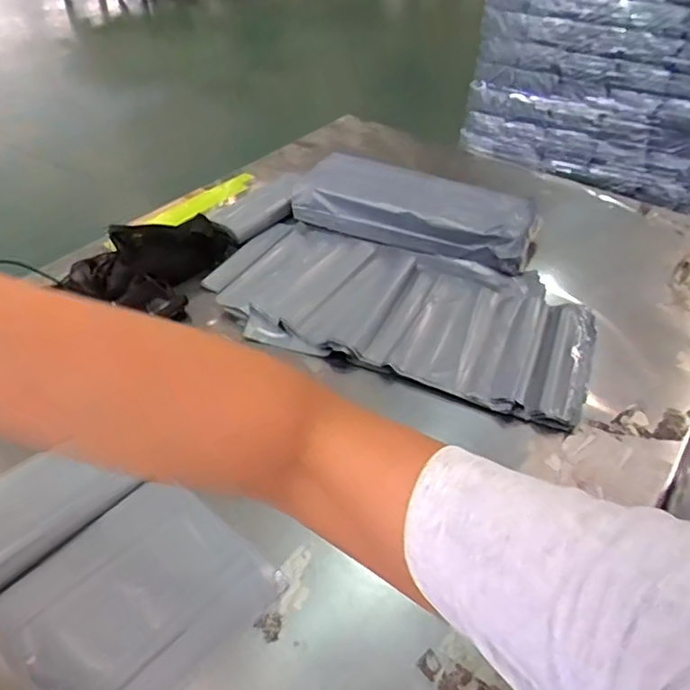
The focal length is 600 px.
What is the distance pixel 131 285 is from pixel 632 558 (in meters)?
1.290

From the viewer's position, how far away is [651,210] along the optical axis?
1844mm

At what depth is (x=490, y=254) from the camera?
1474 millimetres

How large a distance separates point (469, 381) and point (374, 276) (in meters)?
0.383

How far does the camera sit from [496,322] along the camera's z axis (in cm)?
129.8

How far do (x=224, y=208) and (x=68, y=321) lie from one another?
147.4cm

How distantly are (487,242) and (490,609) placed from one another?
130.9 centimetres

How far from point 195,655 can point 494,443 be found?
62.4cm

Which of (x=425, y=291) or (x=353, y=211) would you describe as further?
(x=353, y=211)

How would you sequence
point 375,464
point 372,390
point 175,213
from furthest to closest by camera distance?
point 175,213, point 372,390, point 375,464

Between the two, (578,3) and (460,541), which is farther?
(578,3)

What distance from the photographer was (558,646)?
23.0 cm

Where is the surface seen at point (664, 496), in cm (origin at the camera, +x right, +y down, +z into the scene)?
(56.7, 27.0, 106.4)

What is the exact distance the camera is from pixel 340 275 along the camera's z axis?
55.88 inches

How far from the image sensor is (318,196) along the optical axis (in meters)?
1.616

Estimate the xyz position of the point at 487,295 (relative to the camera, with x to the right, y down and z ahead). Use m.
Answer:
(0.328, -0.113, 1.376)

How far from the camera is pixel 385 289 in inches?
54.82

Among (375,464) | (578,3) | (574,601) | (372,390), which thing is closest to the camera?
(574,601)

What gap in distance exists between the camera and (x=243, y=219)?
1.598 m

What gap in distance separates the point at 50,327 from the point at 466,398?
3.283 ft

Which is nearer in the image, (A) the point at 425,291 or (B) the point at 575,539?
(B) the point at 575,539

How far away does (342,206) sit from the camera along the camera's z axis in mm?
1618

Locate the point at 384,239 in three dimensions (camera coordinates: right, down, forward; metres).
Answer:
(0.105, -0.283, 1.601)
